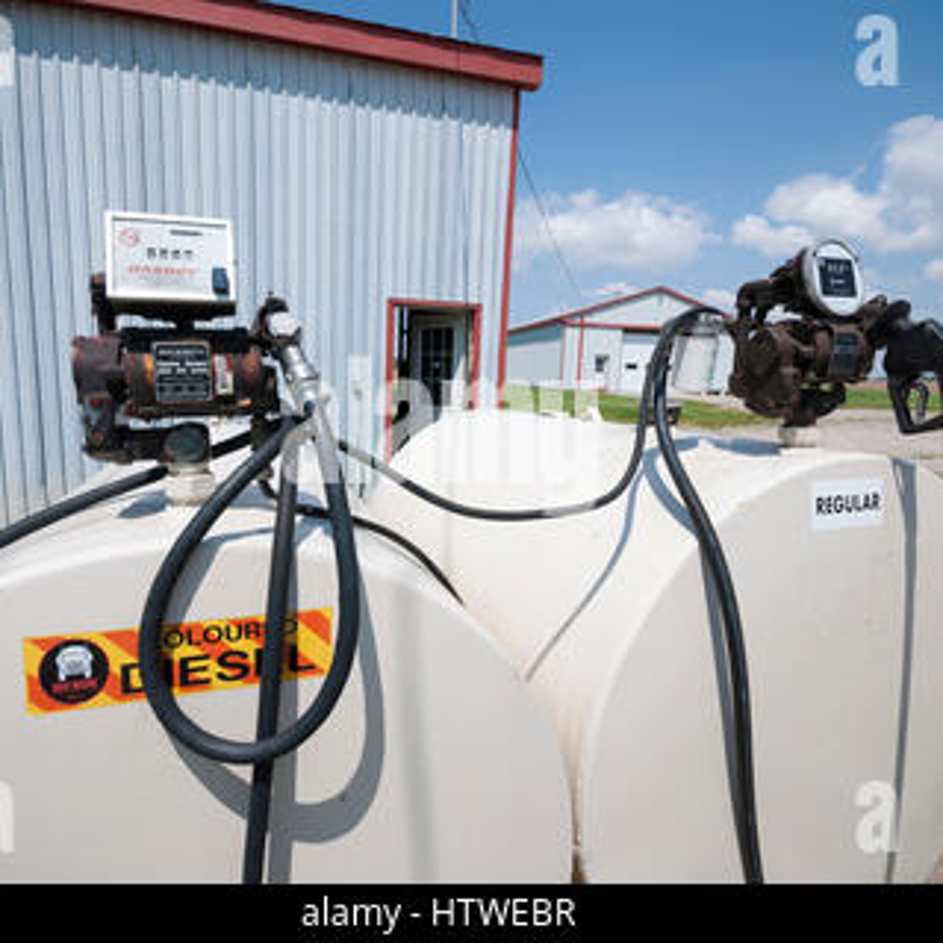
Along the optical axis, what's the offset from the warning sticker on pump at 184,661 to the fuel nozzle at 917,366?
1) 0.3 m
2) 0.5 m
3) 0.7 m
1) 0.3 m
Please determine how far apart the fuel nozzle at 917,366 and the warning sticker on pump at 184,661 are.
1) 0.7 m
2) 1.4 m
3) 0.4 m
2) 1.4 m
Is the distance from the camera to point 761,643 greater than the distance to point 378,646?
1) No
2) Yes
2) Yes
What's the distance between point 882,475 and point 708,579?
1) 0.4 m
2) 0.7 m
1) 0.4 m
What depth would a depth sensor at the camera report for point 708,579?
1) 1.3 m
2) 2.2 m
1) 1.3 m
